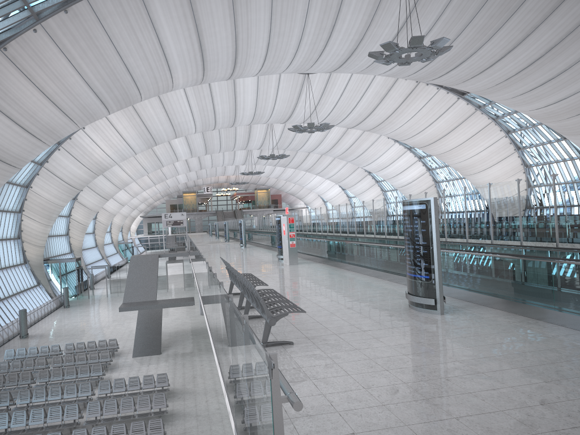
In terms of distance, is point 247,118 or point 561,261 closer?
point 561,261

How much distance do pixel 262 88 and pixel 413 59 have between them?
857 inches

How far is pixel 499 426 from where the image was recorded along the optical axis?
3796 millimetres

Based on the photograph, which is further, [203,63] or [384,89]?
[384,89]

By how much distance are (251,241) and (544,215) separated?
97.9 ft

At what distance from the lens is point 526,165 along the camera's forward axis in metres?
51.6

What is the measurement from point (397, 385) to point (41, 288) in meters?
47.4

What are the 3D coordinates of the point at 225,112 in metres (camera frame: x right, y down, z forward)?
(-6.02, -9.70, 46.62)

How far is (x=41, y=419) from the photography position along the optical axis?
1652 cm

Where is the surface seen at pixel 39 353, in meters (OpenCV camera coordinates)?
(-12.87, 6.99, 25.79)

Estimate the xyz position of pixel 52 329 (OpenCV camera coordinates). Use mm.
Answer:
(-16552, 7811, 35074)

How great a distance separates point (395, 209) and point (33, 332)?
2915 cm

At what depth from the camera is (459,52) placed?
105 ft

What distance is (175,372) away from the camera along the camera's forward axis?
75.3ft

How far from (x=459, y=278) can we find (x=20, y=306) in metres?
37.9

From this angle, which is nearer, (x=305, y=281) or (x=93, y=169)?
(x=305, y=281)

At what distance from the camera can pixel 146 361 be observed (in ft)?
82.4

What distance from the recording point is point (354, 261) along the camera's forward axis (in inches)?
601

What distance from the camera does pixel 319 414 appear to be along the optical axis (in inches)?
166

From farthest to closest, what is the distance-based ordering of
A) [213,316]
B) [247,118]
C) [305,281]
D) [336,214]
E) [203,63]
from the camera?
[247,118] → [203,63] → [336,214] → [305,281] → [213,316]

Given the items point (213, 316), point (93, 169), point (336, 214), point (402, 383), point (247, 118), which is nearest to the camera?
point (402, 383)

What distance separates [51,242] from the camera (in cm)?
5374

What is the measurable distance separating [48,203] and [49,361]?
21.9 m
